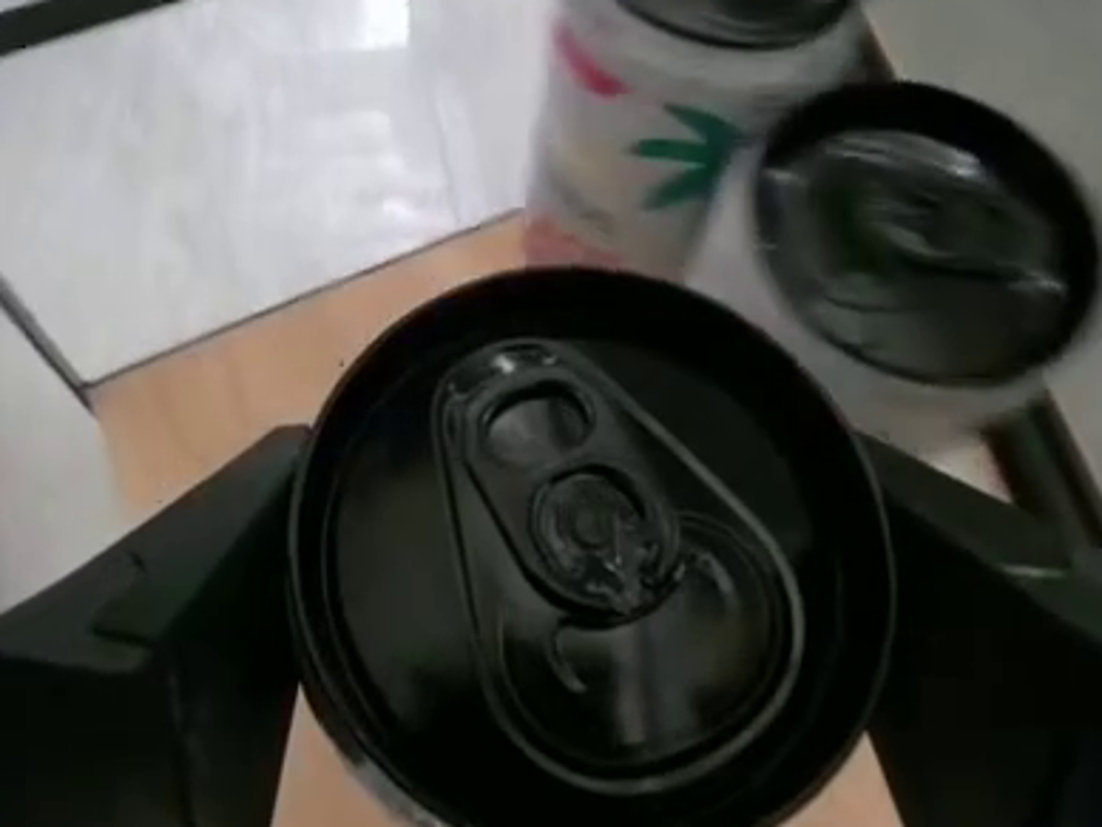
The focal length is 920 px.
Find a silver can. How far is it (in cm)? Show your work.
Position in the image: (898, 248)
Opposite edges: (773, 136), (1049, 369)
Size in pixels = √((1049 − 773)² + (369 − 136)²) = 361 px
Real size ≈ 5.2 cm
Depth = focal length × real size ÷ size in pixels = 920 × 5.2 ÷ 361 = 13.3 cm
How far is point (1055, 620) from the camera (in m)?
0.064
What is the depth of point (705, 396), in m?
0.096
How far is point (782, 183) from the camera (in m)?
0.142
